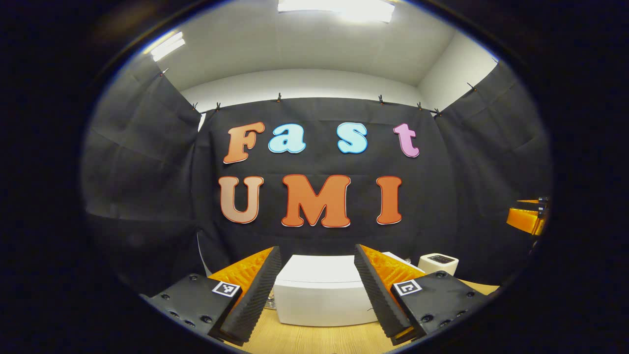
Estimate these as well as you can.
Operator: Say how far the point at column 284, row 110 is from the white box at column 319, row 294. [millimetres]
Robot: ~1168 mm
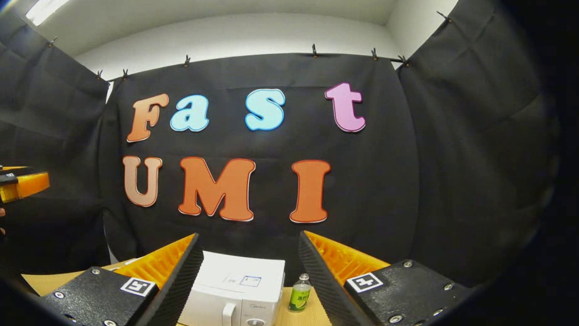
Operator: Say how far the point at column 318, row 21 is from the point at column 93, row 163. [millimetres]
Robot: ~2666 mm
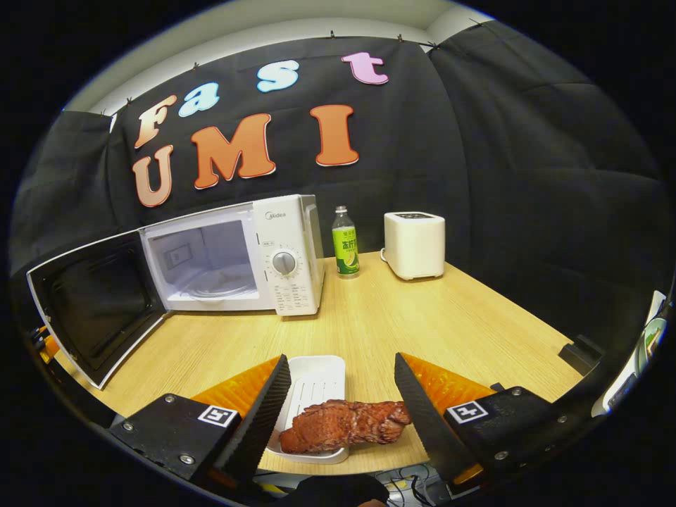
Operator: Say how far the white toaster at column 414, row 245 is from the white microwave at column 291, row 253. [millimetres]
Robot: ~268 mm
